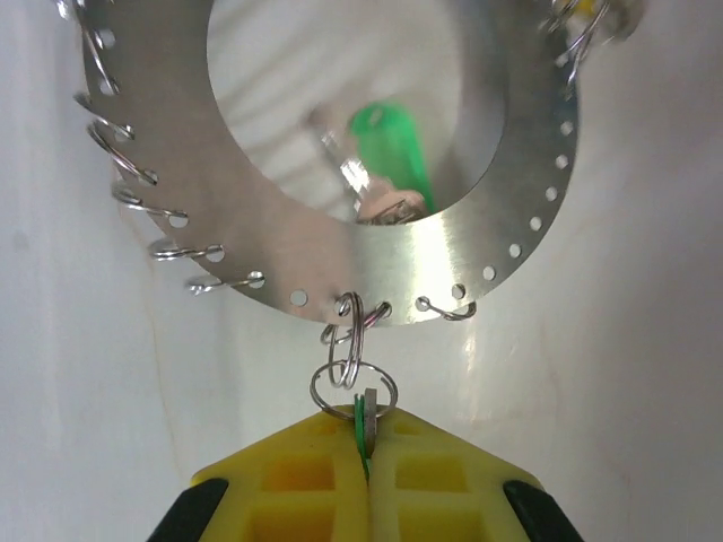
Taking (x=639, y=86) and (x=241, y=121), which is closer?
(x=241, y=121)

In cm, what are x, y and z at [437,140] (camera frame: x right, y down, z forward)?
(2.6, -4.3, 14.5)

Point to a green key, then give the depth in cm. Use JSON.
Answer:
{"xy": [362, 422], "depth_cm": 7.9}

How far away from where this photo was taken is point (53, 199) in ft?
0.39

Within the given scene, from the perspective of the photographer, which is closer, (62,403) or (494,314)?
(62,403)

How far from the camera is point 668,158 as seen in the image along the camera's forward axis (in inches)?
6.69

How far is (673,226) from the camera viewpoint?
0.17 metres

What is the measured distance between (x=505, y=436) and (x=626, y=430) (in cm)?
5.7

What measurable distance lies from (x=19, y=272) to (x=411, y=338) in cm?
11.6

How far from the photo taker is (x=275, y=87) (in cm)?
13.0

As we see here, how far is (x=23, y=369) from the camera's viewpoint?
4.79 inches

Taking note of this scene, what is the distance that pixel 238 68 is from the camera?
127mm

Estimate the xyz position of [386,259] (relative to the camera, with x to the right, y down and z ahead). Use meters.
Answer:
(0.009, -0.004, 0.140)

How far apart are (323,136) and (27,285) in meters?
0.09

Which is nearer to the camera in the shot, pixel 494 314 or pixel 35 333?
pixel 35 333

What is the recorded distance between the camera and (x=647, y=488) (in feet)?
0.61

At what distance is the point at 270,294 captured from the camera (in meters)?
0.13
